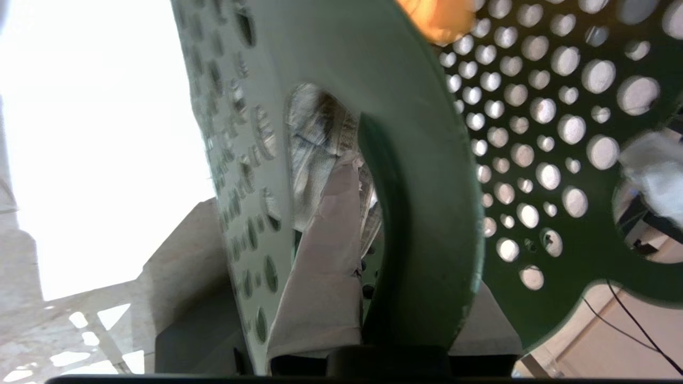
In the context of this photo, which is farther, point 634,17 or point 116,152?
point 116,152

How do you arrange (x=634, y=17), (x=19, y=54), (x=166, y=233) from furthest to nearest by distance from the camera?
(x=166, y=233), (x=19, y=54), (x=634, y=17)

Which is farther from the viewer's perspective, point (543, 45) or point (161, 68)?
point (161, 68)

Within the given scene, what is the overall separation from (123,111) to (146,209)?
135 millimetres

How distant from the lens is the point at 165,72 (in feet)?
1.304

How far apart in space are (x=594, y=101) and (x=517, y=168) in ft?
0.194

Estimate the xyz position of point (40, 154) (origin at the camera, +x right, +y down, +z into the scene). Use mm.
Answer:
(-340, -47, 390)

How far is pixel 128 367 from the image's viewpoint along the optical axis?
60.1cm

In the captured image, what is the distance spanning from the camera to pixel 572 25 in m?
0.181

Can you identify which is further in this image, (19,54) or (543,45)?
(19,54)

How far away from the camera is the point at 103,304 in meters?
0.522

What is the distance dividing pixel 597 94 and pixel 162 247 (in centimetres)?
52.4

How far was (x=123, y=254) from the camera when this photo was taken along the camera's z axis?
0.490 m

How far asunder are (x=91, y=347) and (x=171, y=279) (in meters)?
0.181

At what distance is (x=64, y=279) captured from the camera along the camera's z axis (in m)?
0.478

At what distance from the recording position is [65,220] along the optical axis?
1.435 feet

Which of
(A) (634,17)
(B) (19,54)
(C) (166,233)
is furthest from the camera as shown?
(C) (166,233)

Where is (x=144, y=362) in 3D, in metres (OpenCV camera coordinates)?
(-0.347, 0.295, 0.607)

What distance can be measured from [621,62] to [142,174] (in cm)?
48.4

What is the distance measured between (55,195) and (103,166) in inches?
2.58

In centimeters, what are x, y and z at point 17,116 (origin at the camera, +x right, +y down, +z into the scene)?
(-34.2, -8.3, 36.5)

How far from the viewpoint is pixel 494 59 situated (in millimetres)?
210

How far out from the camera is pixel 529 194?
232 mm
